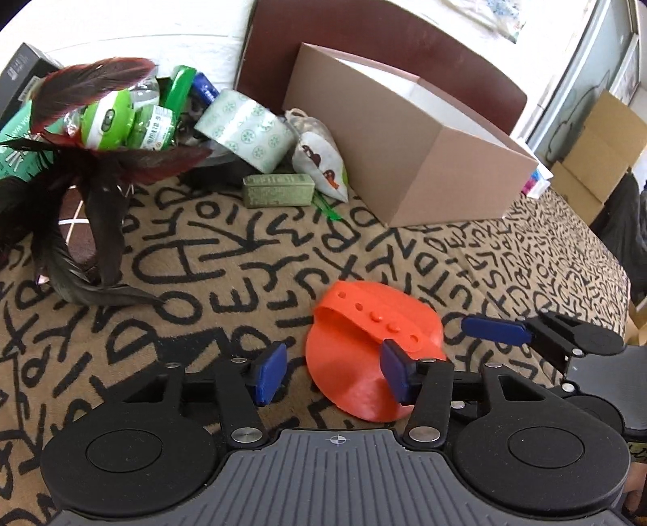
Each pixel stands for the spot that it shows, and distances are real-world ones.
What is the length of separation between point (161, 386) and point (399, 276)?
0.208m

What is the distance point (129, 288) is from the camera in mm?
141

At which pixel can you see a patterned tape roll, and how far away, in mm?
[247,130], 221 mm

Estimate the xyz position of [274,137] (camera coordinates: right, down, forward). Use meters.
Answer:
(-0.051, -0.116, 0.236)

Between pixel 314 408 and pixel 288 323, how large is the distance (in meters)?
0.056

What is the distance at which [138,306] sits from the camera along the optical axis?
15.3 cm

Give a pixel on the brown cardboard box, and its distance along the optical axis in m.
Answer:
(404, 142), 0.247 m

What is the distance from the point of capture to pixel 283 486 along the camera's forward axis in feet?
0.148

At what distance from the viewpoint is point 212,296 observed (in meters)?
0.178

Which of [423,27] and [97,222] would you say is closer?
[97,222]

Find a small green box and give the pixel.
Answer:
(279, 190)

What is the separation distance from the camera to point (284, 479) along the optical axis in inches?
1.85

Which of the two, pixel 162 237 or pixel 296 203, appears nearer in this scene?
pixel 162 237

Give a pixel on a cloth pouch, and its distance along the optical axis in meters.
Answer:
(324, 162), 0.267 meters

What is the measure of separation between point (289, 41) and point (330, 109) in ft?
0.505

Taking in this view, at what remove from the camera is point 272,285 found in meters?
0.201

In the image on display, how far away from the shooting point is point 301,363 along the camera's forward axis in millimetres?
171

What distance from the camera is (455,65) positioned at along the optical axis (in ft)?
1.639

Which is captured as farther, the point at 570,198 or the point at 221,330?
the point at 570,198

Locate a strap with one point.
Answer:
(376,317)

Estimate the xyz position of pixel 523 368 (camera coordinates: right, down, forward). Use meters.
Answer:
(0.168, 0.083, 0.221)

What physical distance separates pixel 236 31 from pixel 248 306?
0.385 metres
